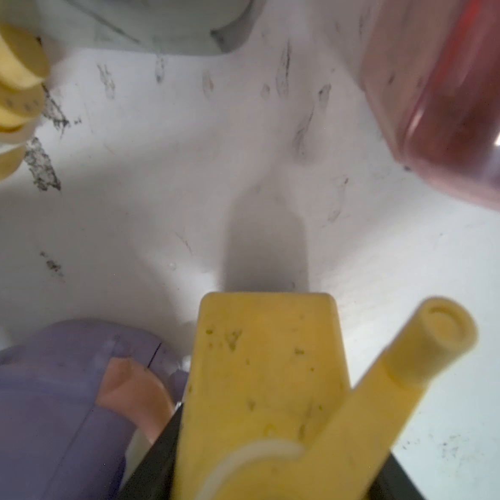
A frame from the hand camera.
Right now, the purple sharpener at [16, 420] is 7.3 cm from the gripper tips.
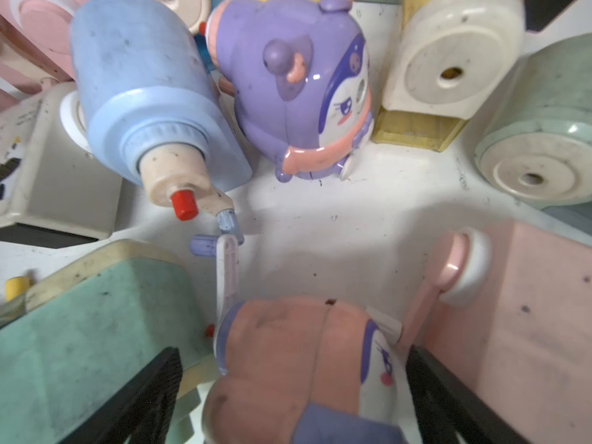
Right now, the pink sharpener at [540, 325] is 8.5 cm from the gripper tips.
